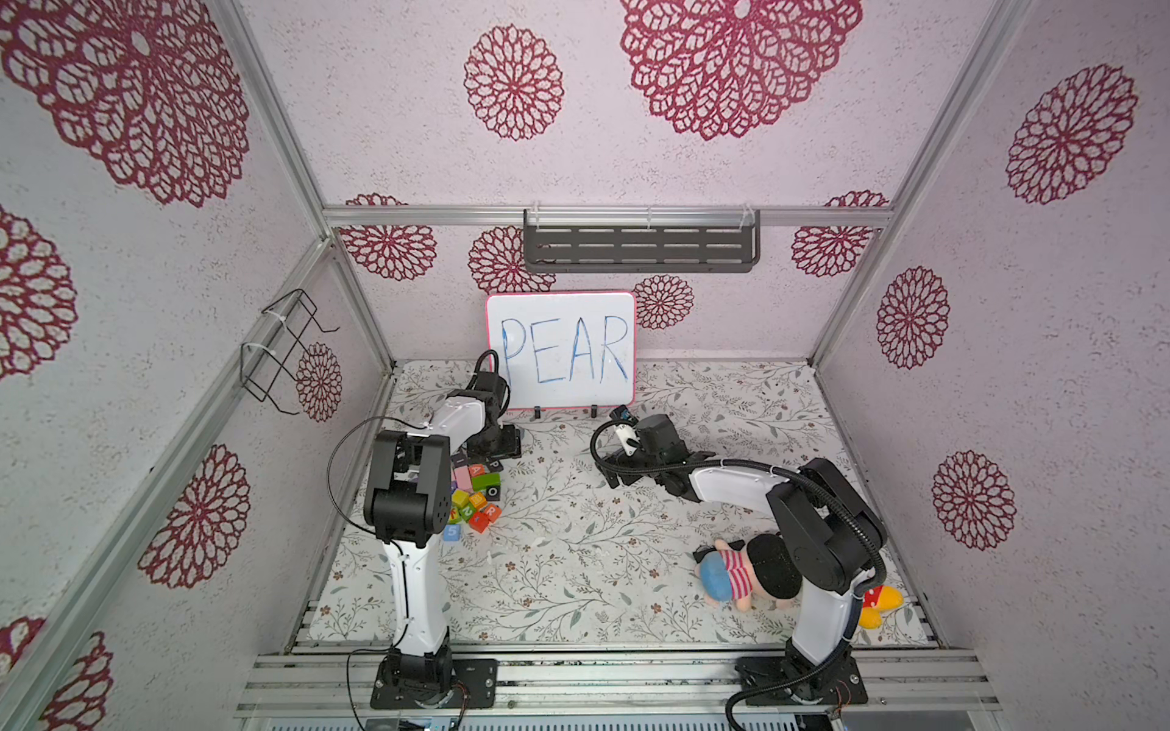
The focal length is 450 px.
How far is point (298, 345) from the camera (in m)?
0.83
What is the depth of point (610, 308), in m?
1.06
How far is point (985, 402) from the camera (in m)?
0.77
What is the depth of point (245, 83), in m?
0.74
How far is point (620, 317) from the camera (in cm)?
106.2
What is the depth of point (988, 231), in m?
0.75
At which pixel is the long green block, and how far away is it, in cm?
(480, 482), 99.5 cm
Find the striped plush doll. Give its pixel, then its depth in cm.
(756, 572), 80.6 cm
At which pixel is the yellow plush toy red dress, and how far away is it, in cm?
(878, 599), 79.4 cm
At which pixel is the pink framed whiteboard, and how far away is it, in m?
(556, 351), 1.070 m
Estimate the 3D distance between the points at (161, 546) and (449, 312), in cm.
72.9
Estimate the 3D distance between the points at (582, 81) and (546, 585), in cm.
90.5
